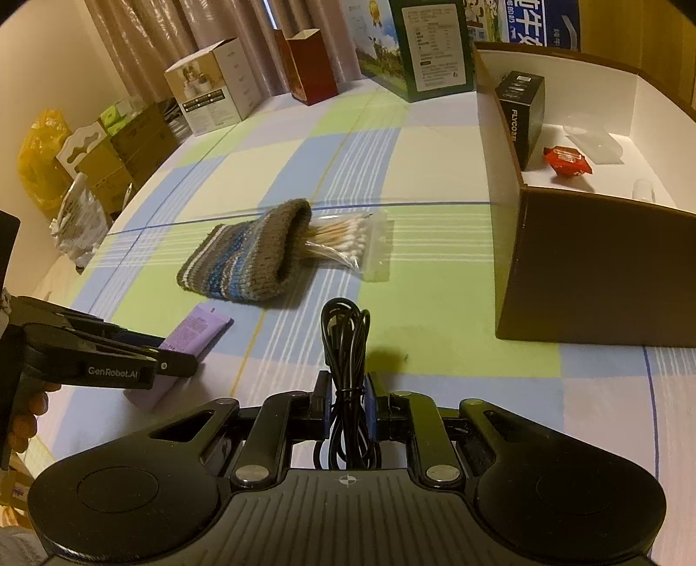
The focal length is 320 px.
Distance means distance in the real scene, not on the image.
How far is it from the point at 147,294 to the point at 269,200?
0.591ft

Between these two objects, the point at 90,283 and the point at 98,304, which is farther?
the point at 90,283

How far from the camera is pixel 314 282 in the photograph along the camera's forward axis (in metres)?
0.266

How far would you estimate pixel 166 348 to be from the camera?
0.235 meters

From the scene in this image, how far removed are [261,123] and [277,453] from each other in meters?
0.626

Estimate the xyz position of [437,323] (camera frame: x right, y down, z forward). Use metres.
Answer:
(0.062, 0.015, 0.216)

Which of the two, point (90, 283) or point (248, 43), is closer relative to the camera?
point (90, 283)

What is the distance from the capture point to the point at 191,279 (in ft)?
0.949

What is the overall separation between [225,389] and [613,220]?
25.7 cm

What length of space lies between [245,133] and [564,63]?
21.22 inches

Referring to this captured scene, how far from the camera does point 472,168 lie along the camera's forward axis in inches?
12.22

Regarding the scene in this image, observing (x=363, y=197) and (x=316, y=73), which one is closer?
(x=363, y=197)

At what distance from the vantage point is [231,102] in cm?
54.4

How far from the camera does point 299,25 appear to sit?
1014 mm

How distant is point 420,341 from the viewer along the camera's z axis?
0.212 meters

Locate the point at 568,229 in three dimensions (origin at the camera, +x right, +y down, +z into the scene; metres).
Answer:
(0.093, -0.031, 0.112)

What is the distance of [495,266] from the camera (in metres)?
0.226

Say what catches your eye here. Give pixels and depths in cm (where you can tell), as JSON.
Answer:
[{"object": "black carton", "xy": [524, 113], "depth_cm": 23.4}, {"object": "cardboard box", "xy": [596, 279], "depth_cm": 12.7}, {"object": "small red packet", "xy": [568, 160], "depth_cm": 24.2}, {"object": "coiled black cable", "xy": [346, 348]}]
